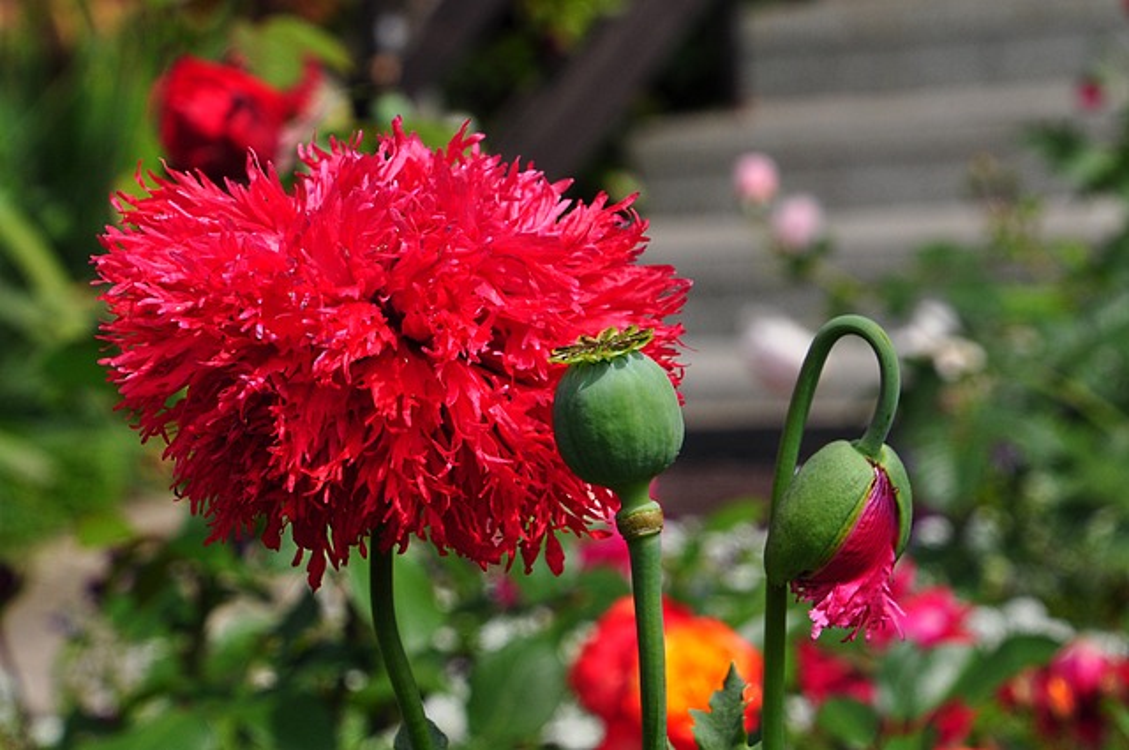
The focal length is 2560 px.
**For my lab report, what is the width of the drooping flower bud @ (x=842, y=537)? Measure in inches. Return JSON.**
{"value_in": 1.1}

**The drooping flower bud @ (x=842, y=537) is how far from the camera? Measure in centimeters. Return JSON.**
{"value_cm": 51.7}

